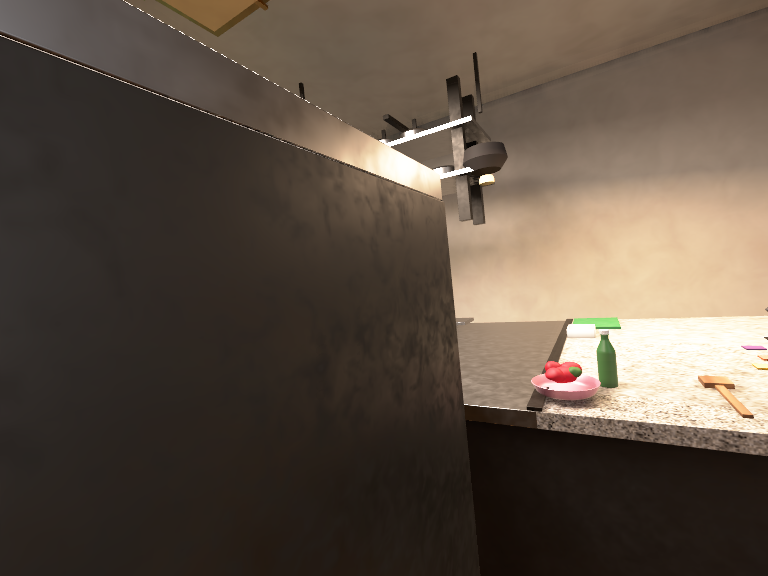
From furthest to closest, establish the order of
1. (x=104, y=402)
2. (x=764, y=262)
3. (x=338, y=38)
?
(x=764, y=262)
(x=338, y=38)
(x=104, y=402)

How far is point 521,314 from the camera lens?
14.527 feet

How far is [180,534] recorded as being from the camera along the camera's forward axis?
0.707 ft

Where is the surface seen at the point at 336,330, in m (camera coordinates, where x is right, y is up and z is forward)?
(-0.048, -0.043, 0.357)

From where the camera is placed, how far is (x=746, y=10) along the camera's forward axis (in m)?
3.193

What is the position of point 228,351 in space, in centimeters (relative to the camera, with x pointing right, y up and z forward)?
(-11.1, -4.5, 25.2)

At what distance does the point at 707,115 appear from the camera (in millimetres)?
3427

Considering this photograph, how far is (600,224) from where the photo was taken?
3.936 metres

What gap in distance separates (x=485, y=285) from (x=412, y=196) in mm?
4291

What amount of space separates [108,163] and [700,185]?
4.732m

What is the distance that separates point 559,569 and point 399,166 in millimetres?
1485

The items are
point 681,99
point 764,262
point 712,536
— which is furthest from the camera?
point 681,99

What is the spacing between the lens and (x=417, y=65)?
352.3cm

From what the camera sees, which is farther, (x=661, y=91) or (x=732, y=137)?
(x=661, y=91)

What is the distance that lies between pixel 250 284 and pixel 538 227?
177.10 inches

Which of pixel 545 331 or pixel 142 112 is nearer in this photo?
pixel 142 112

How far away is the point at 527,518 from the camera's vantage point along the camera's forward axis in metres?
1.277

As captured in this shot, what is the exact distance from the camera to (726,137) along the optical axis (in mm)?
3371

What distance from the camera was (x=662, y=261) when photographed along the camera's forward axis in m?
3.682

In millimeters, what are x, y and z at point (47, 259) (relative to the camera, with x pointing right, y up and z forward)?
(-164, 14, 172)

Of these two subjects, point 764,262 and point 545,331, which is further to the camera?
point 764,262

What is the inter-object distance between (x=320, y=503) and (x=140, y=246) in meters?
0.260

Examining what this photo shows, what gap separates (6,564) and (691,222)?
474.9 cm
